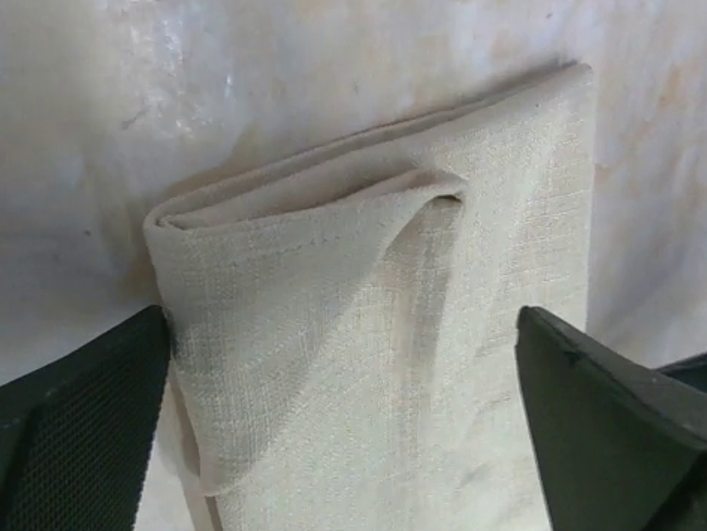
Question: Is the point at [63, 343] more in the foreground than the point at [532, 23]? Yes or no?
Answer: Yes

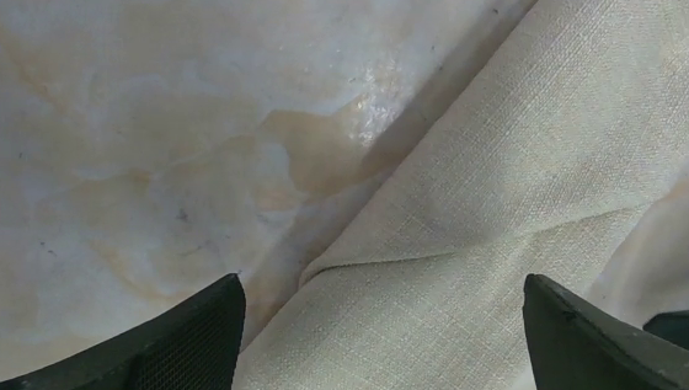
Question: Is the point at [33, 134] more in the foreground than the point at [459, 354]? Yes or no?
Answer: Yes

